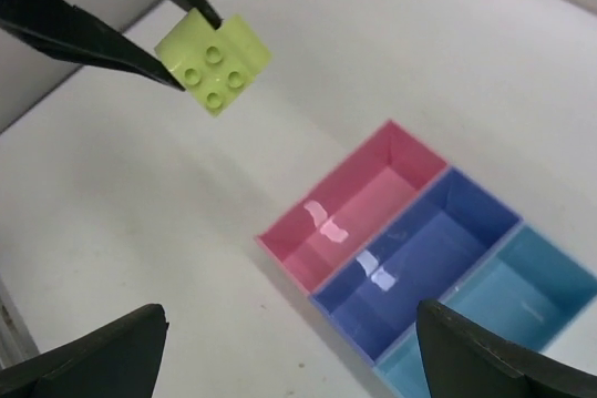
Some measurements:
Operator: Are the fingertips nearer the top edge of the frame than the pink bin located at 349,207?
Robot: No.
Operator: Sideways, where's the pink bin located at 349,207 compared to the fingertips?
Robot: 5.1 centimeters to the right.
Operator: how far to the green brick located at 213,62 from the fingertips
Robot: 15.3 centimeters.
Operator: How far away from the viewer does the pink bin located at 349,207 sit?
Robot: 44.9 centimeters.
